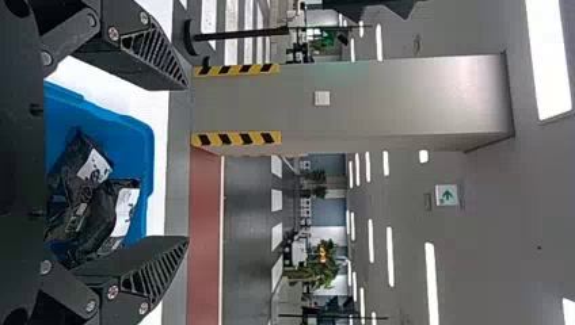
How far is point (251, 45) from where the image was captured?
525.5cm

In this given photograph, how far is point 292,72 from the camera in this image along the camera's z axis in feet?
8.528

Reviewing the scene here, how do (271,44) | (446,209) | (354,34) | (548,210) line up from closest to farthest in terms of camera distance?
1. (548,210)
2. (446,209)
3. (271,44)
4. (354,34)

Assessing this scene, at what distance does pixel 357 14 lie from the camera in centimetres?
212.2

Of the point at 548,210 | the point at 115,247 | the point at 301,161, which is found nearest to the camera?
the point at 115,247

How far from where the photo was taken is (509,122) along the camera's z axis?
235.4 cm

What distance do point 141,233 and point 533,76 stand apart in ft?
8.880

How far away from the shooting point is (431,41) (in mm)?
3947

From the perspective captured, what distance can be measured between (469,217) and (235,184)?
2.838 meters

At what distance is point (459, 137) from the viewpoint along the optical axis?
99.24 inches

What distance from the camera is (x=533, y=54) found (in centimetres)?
209.3

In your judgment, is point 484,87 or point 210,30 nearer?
point 484,87

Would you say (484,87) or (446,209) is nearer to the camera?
(484,87)

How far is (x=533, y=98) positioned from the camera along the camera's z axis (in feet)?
7.024

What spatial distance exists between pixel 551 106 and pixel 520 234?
102.6cm

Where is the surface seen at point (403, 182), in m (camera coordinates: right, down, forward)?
(2.052, 0.389, 5.423)

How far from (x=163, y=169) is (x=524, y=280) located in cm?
280.3

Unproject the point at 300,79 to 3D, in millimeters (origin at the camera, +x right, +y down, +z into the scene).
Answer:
(72, -720, 2583)

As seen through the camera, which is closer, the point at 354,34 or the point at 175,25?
the point at 175,25

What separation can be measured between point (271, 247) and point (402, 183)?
3325 millimetres

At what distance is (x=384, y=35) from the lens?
21.356 ft

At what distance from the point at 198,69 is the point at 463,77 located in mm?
2302

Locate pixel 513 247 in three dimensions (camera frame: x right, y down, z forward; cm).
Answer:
(181.5, 70.8, 239.5)
